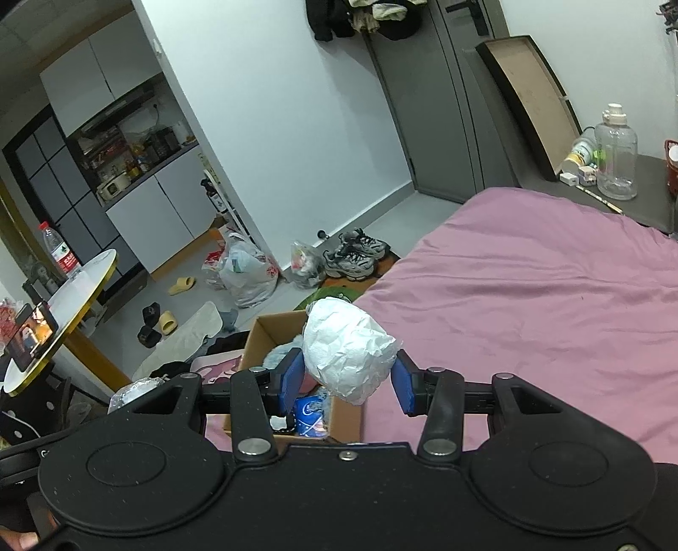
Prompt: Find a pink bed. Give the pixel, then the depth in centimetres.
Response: (530, 305), 42.0 cm

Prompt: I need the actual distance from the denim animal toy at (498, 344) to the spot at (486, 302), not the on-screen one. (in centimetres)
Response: There isn't a denim animal toy in this view.

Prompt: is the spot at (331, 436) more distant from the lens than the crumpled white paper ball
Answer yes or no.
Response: Yes.

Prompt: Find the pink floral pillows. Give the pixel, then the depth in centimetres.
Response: I can't see the pink floral pillows here.

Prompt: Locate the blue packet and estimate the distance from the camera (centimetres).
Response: (309, 418), 39.7 cm

